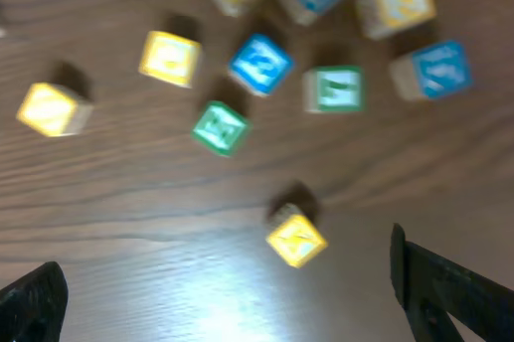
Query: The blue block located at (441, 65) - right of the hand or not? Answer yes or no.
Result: yes
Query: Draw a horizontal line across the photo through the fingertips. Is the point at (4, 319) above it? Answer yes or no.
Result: No.
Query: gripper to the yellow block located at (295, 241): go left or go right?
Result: My answer: right.
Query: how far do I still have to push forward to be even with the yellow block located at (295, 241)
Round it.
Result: Approx. 12 centimetres.
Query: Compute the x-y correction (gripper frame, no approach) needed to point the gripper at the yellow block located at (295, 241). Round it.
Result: Shift 6 centimetres right and 8 centimetres down.
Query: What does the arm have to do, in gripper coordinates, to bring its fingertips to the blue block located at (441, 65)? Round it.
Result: It's 15 centimetres right, 4 centimetres up and 15 centimetres forward.
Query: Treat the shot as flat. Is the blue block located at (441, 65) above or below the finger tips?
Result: In the shot, the blue block located at (441, 65) is above the finger tips.
